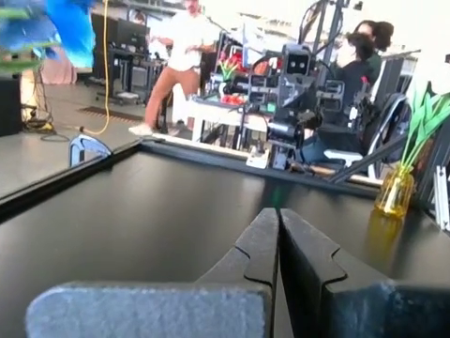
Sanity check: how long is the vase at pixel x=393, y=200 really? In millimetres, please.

Physically, the vase at pixel x=393, y=200 is about 110 mm in length.

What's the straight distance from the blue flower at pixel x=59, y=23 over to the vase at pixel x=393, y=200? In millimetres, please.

The estimated distance from the vase at pixel x=393, y=200 to the blue flower at pixel x=59, y=23 is 663 mm.

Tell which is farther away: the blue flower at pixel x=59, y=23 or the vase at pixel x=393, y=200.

Of the blue flower at pixel x=59, y=23 and the vase at pixel x=393, y=200, the one with the larger depth is the vase.

